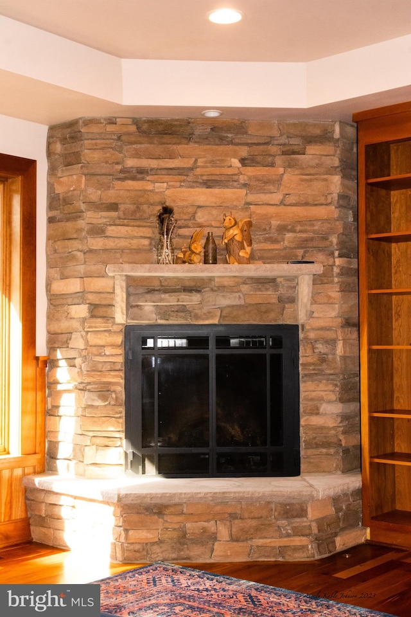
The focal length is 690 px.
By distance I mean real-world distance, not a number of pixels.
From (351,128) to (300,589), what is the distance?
9.22 ft

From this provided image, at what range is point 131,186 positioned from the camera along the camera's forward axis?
4277 mm

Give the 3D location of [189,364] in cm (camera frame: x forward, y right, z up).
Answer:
(429, -10, -35)

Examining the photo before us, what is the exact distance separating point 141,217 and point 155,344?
79 cm

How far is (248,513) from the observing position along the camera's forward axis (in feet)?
12.7

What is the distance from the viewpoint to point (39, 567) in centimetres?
373

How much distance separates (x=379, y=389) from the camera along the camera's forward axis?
172 inches

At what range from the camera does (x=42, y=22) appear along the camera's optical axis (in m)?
3.57

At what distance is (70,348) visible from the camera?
4.32 m

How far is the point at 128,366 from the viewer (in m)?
4.25

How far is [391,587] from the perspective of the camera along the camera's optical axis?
3402 millimetres

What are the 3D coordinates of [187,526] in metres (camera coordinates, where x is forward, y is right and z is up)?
(3.87, -0.10, -1.22)

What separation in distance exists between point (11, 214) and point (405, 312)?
262cm

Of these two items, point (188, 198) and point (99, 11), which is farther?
point (188, 198)

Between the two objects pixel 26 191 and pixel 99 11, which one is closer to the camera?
pixel 99 11

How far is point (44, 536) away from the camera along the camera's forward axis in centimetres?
421

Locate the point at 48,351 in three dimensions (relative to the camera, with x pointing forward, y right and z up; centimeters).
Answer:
(445, -102, -28)

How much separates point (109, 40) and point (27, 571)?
114 inches

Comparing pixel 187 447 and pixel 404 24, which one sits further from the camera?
pixel 187 447

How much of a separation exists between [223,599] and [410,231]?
93.5 inches

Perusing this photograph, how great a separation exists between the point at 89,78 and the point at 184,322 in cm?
153
